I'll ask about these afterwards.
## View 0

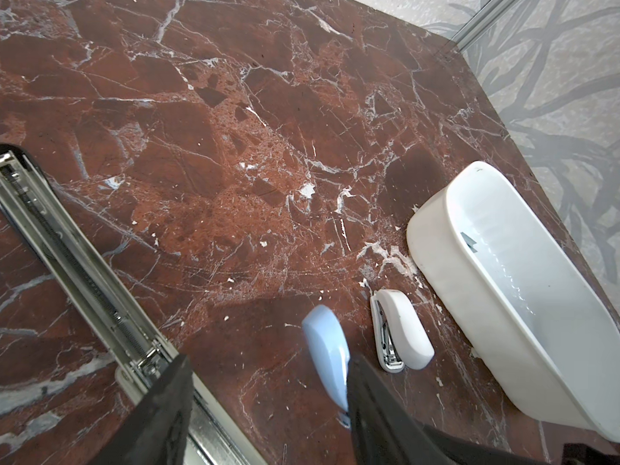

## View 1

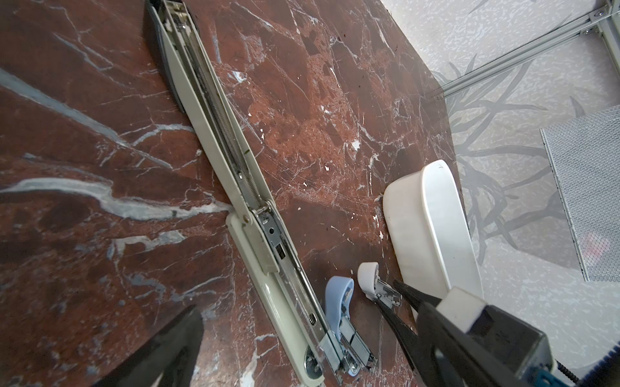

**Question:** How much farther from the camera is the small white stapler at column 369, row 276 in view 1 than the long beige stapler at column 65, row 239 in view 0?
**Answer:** 73 mm.

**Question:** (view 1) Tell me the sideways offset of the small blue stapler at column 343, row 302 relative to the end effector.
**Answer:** 29 mm right.

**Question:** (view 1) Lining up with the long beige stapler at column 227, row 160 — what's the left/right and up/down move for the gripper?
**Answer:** 53 mm left and 40 mm up.

